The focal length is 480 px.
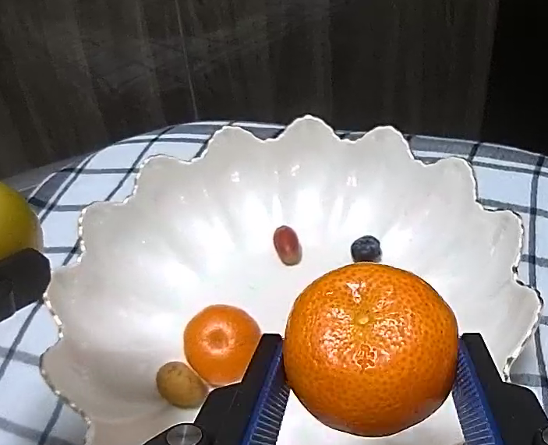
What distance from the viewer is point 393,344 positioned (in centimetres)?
9.9

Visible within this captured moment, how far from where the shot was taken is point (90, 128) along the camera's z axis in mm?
571

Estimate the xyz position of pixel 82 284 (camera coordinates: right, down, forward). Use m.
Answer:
(-0.124, 0.039, 0.290)

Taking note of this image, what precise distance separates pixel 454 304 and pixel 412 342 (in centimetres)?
20.0

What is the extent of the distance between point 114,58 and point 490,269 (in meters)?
0.46

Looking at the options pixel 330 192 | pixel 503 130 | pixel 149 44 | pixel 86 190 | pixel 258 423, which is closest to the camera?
pixel 258 423

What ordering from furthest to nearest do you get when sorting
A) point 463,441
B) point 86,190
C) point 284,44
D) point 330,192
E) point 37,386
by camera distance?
point 284,44, point 86,190, point 330,192, point 37,386, point 463,441

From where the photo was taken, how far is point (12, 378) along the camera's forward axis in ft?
0.97

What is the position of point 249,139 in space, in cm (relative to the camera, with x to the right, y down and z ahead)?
(-1.9, -6.2, 36.5)

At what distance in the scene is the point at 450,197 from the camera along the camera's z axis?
30.3 centimetres

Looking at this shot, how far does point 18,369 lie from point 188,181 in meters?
0.19

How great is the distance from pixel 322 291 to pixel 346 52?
52.9 centimetres

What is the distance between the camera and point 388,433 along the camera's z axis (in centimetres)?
10.3

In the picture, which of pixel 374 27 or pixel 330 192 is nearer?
pixel 330 192

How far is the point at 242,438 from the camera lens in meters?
0.08

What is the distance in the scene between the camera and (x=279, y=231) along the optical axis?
0.34 m

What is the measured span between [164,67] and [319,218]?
309mm

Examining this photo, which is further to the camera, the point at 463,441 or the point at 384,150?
the point at 384,150

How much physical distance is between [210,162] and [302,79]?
28.3cm

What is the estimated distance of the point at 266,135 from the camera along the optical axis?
0.47 meters

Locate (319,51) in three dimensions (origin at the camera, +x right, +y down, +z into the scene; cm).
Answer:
(5.1, -21.3, 57.5)

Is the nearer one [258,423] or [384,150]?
[258,423]

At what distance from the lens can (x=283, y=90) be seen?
0.60 m
